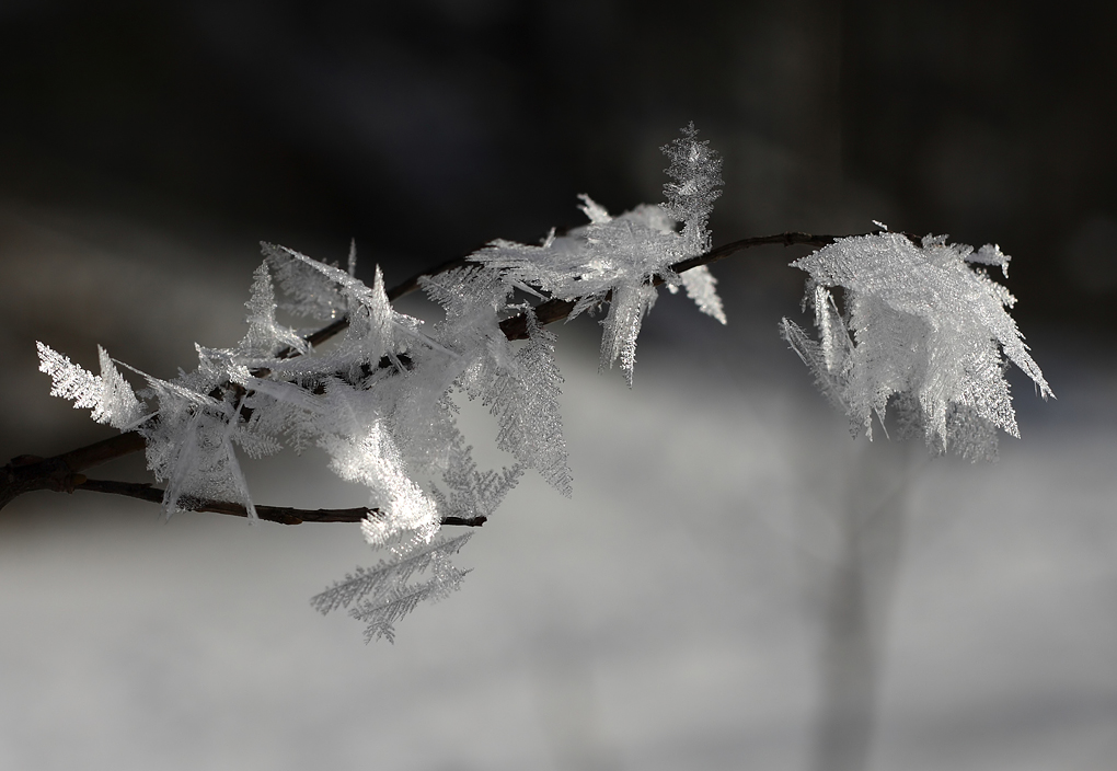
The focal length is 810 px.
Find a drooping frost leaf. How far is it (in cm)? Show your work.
Pixel: (916, 337)
Endpoints: (804, 257), (1014, 414)
Apparent size = √((1014 − 804)² + (414 − 257)²) = 262 px
Real size ≈ 2.8 cm
Depth = focal length × real size / apparent size = 810 × 2.8 / 262 = 8.7 cm
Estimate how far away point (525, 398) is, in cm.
8.5
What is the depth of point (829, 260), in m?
0.083
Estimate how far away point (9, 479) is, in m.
0.084
